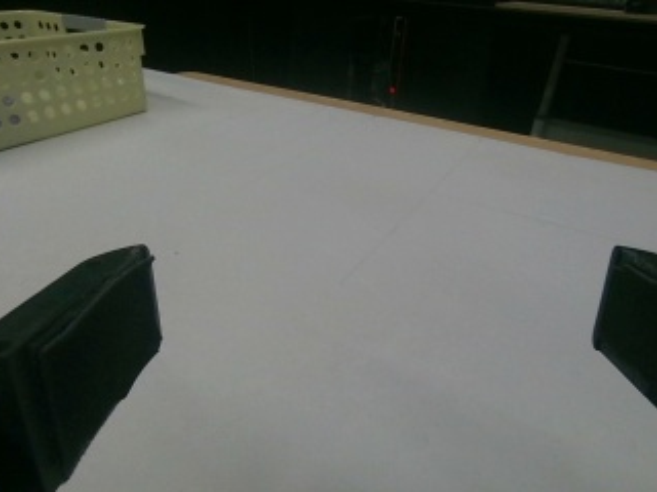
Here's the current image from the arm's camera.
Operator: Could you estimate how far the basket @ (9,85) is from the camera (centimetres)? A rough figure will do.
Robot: Maybe 36 centimetres.
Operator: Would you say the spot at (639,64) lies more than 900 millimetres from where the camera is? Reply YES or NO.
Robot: YES
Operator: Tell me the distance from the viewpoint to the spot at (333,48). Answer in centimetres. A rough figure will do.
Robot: Close to 170 centimetres.
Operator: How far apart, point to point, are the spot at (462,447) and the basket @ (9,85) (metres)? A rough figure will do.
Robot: Straight line: 0.42 metres.
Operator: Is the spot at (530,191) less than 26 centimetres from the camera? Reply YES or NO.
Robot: NO
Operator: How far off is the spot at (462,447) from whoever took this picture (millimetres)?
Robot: 157 millimetres from the camera.
